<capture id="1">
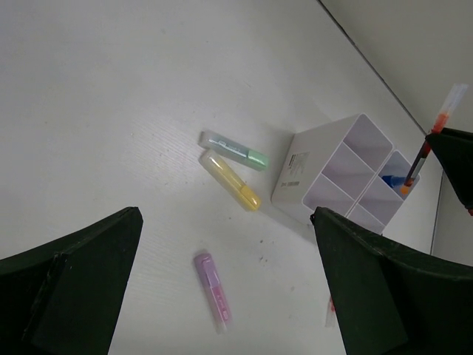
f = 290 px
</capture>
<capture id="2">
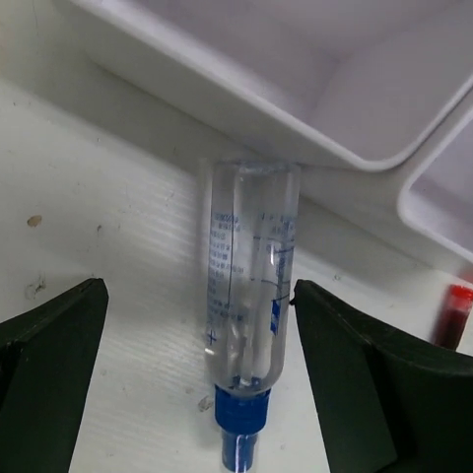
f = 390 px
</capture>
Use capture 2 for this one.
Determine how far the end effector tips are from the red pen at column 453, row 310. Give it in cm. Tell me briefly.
Close to 12.5 cm.
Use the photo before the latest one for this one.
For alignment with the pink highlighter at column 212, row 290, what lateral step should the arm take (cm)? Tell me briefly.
3.0 cm left, more or less.
